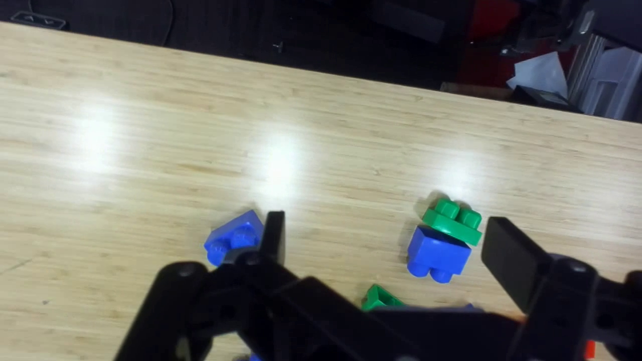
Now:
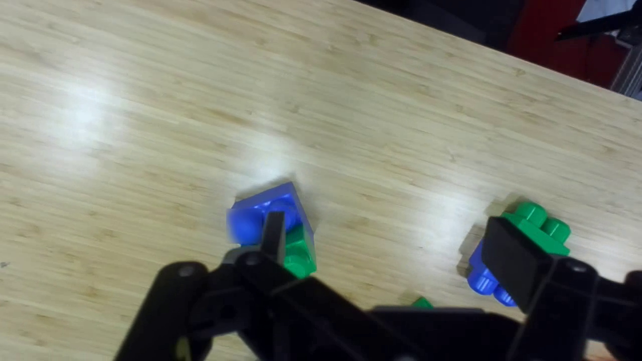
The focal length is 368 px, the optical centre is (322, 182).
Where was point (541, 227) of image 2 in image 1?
[455, 218]
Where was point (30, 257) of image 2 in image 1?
[64, 294]
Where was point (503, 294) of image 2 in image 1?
[440, 274]
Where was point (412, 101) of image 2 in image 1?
[336, 134]
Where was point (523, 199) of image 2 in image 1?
[441, 196]
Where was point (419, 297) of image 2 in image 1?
[373, 284]
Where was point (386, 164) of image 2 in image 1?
[325, 185]
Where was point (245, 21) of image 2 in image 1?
[193, 94]
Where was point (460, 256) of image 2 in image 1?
[400, 248]
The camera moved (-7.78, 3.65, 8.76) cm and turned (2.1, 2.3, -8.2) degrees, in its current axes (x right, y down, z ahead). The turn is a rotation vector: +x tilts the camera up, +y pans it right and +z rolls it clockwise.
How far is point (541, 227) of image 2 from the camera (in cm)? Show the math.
Match in image 1: (455, 218)
Lens distortion: small
Without the rotation = (455, 218) rotated by (-2.1, -2.3, 8.2) degrees = (432, 249)
Shift in x = 432 - 541 = -109 px
Pixels from centre = 432 - 322 = 110 px
Depth = (focal length · move right - pixels from centre · move ahead) / shift = (368 · (-7.78) - 110 · 8.76) / (-109) = (-2863.04 - 963.6) / (-109) = -3826.64 / (-109) = 35.1 cm
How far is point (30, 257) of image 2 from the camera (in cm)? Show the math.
Match in image 1: (64, 294)
Lens distortion: small
Without the rotation = (64, 294) rotated by (-2.1, -2.3, 8.2) degrees = (23, 272)
Shift in y = 272 - 257 = 15 px
Pixels from centre = 272 - 182 = 90 px
Depth = (focal length · move down - pixels from centre · move ahead) / shift = (368 · 3.65 - 90 · 8.76) / 15 = (1343.2 - 788.4) / 15 = 554.8 / 15 = 37.0 cm
